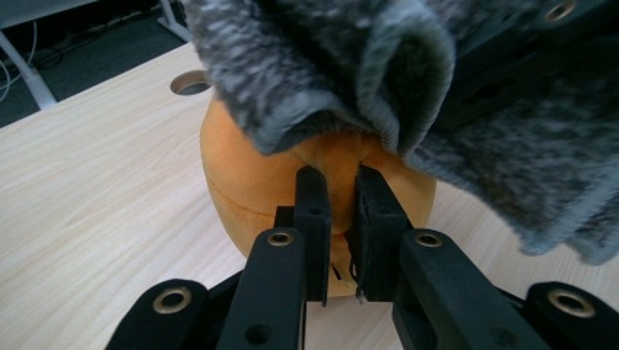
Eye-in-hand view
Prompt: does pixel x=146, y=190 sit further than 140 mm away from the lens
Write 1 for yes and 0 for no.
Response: 1

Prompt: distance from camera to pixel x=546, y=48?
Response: 74 mm

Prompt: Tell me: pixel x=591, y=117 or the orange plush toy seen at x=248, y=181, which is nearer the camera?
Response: pixel x=591, y=117

